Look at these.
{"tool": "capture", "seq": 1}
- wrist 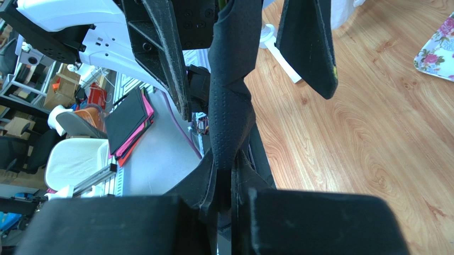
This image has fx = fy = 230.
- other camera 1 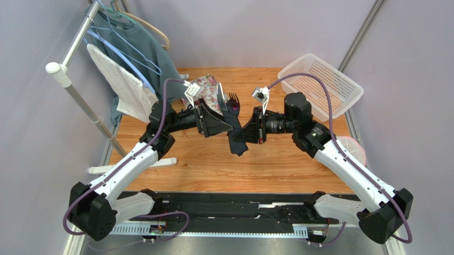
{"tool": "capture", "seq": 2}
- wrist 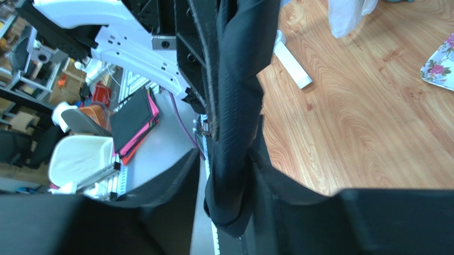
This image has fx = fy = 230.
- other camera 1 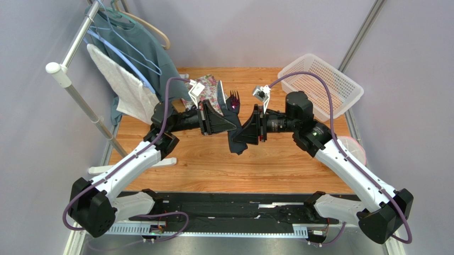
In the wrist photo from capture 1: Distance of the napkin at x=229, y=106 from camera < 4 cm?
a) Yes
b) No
b

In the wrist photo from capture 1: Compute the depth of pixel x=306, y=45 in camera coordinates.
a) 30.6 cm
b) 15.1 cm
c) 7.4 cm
b

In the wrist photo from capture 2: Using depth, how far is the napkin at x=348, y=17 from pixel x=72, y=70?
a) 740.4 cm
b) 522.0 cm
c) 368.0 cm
c

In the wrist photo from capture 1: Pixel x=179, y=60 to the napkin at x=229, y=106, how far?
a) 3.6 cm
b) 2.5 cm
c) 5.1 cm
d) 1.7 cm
a

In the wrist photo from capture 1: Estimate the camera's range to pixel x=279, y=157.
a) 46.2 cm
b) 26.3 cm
a

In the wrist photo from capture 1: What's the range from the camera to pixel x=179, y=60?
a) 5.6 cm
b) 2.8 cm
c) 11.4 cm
c

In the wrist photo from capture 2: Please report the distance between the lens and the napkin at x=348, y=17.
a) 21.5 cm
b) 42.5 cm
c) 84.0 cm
b

